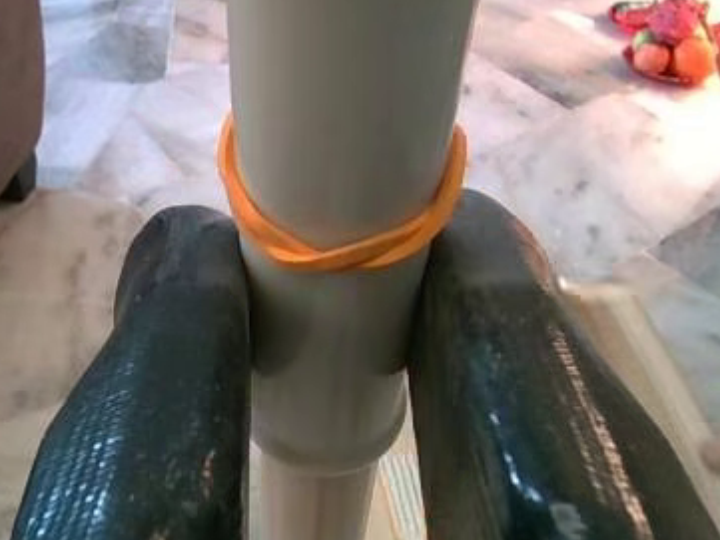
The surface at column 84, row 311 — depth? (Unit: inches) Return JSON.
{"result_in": 42.2}
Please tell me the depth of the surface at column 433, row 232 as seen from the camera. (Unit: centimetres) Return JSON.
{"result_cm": 7.9}
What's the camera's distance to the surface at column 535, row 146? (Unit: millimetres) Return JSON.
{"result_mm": 1391}
